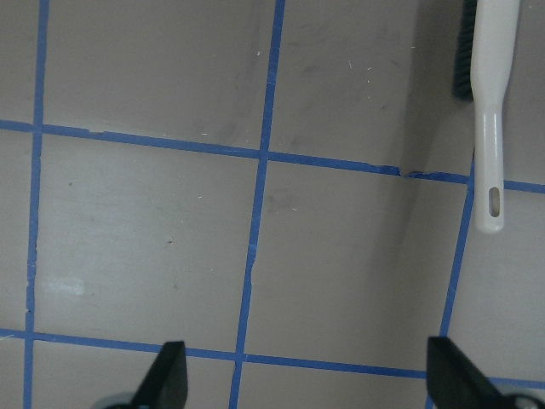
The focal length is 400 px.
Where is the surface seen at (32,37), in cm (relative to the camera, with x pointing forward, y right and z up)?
(41.1, -25.2, 17.6)

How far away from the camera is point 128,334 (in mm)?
462

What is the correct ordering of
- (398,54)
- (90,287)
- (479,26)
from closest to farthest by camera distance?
(479,26) → (398,54) → (90,287)

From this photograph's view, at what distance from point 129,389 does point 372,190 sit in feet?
1.22

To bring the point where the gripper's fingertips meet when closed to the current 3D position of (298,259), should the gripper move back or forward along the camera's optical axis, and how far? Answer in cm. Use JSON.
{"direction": "forward", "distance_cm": 29.4}

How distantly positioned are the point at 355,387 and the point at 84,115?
0.44m

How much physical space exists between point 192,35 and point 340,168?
0.21 metres

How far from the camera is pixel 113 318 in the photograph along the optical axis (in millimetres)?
459

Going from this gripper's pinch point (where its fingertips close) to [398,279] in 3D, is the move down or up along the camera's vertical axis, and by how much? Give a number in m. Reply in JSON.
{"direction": "down", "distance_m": 0.029}

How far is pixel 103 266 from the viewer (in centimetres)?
44.9

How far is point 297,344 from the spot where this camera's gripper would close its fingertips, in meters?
0.33

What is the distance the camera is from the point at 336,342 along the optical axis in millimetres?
471

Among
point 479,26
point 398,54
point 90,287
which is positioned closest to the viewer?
point 479,26

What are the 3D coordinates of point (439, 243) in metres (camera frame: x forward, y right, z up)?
(0.457, 0.192, -0.043)

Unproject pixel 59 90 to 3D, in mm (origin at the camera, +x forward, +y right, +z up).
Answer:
(419, -228, 123)

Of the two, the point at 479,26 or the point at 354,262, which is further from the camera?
the point at 354,262

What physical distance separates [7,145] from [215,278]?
0.27 meters

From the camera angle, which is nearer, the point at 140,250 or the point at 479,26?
the point at 479,26

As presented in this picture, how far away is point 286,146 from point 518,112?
0.26 m

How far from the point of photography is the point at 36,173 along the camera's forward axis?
0.43m

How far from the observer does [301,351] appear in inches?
18.56

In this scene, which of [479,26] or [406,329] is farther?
[406,329]

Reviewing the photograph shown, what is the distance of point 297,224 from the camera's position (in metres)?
0.45

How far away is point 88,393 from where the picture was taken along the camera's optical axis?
0.47m

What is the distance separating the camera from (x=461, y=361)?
0.12 meters

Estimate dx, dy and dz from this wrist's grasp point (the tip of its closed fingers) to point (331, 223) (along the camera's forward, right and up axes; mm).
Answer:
(289, 54, 38)

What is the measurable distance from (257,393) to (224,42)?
15.96 inches
